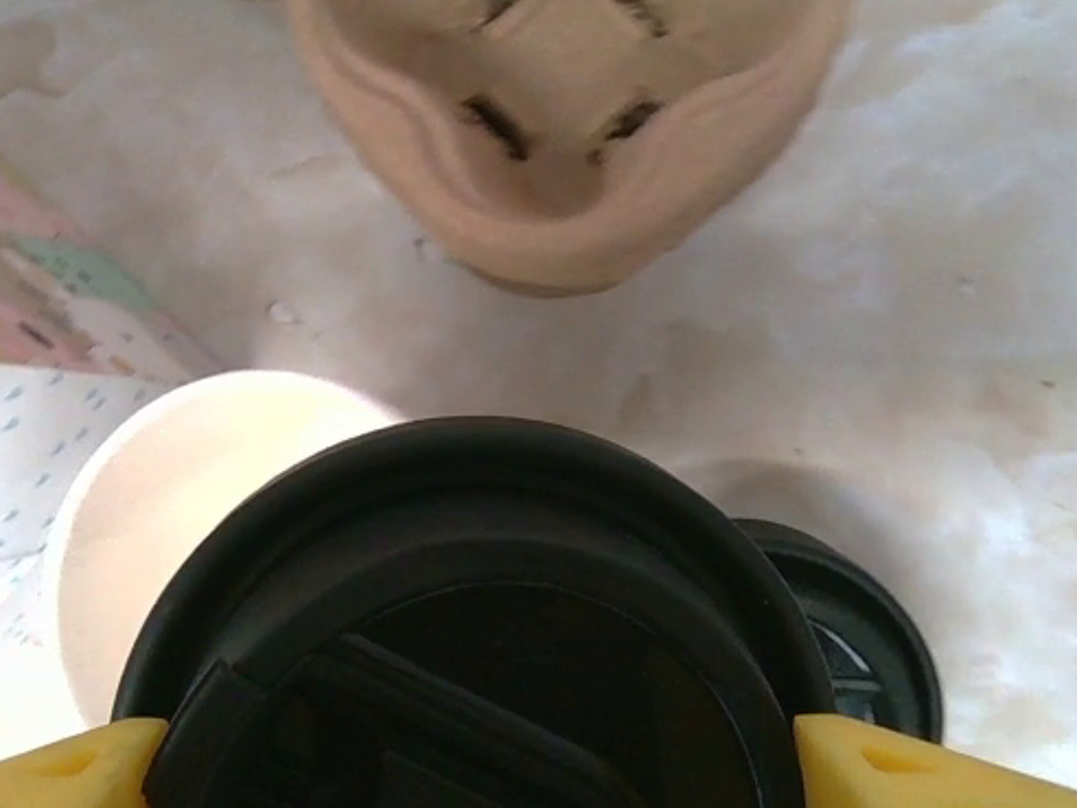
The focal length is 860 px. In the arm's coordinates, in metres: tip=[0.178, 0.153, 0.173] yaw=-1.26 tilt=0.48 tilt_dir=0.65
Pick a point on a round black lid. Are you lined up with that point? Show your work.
Round black lid: pixel (471, 714)
Spot straight below the gripper: (481, 763)
Error right in the picture ≈ 0.001 m
Error up in the picture ≈ 0.008 m
Picture right, in the arm's axes = (cos(yaw), sin(yaw)) = (cos(-1.26), sin(-1.26)) = (0.306, -0.952)
Picture up, in the arm's axes = (-sin(yaw), cos(yaw)) = (0.952, 0.306)
Move = error right × picture right + error up × picture up = 0.001 × (0.306, -0.952) + 0.008 × (0.952, 0.306) = (0.008, 0.001) m
Target = tip + move = (0.178, 0.153) + (0.008, 0.001) = (0.186, 0.154) m
Length of the move = √(0.008² + 0.001²) = 0.008 m
Lined up (within 0.02 m)? 0.008 < 0.02, so yes
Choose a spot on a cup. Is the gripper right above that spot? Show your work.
Cup: pixel (191, 485)
Spot straight below the gripper: (481, 763)
Error right in the picture ≈ -0.071 m
Error up in the picture ≈ 0.026 m
Picture right, in the arm's axes = (cos(yaw), sin(yaw)) = (cos(-1.26), sin(-1.26)) = (0.306, -0.952)
Picture up, in the arm's axes = (-sin(yaw), cos(yaw)) = (0.952, 0.306)
Move = error right × picture right + error up × picture up = -0.071 × (0.306, -0.952) + 0.026 × (0.952, 0.306) = (0.003, 0.076) m
Target = tip + move = (0.178, 0.153) + (0.003, 0.076) = (0.181, 0.229) m
Length of the move = √(0.003² + 0.076²) = 0.076 m
Lined up (within 0.02 m)? 0.076 ≥ 0.02, so no
